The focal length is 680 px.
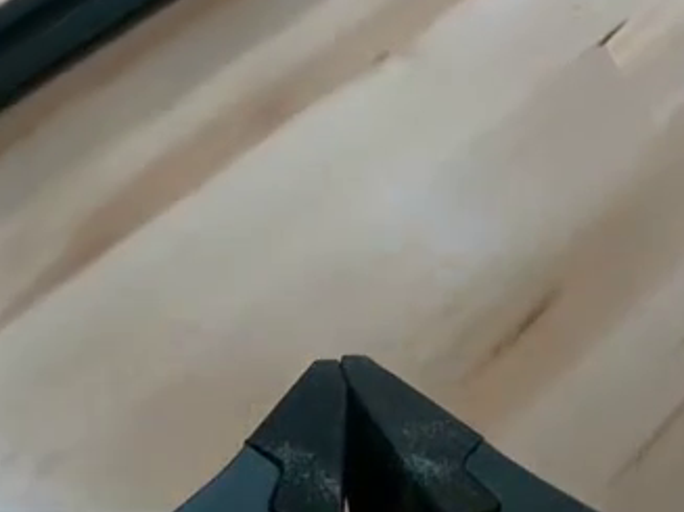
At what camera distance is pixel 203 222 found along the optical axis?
21.4 centimetres

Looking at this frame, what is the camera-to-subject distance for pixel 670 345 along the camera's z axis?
0.26 meters

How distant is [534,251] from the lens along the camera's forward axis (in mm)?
250

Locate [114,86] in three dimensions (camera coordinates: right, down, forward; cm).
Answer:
(-7.2, -5.4, 20.8)

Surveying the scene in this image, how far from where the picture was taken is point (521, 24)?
0.26 meters

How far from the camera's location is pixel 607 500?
0.822ft

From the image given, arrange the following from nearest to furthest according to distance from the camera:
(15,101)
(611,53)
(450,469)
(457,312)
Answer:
1. (450,469)
2. (15,101)
3. (457,312)
4. (611,53)

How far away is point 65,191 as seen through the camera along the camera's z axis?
0.20 meters

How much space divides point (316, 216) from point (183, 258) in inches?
1.83

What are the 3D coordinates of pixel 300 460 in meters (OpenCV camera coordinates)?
(-0.004, 0.021, 0.069)

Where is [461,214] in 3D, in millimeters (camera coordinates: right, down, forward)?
(41, -14, 242)

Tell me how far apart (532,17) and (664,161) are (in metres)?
0.07

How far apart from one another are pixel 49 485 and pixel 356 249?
122 mm

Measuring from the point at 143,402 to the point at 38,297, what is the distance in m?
0.04

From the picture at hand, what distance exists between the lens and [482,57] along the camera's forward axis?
0.819ft

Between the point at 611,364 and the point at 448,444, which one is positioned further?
the point at 611,364

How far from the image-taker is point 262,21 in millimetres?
225

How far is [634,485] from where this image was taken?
10.03 inches

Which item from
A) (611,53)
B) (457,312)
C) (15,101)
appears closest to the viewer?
(15,101)

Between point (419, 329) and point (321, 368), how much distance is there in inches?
5.44

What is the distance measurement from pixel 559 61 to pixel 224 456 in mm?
185

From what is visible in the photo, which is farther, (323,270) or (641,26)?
(641,26)

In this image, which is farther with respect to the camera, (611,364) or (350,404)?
(611,364)
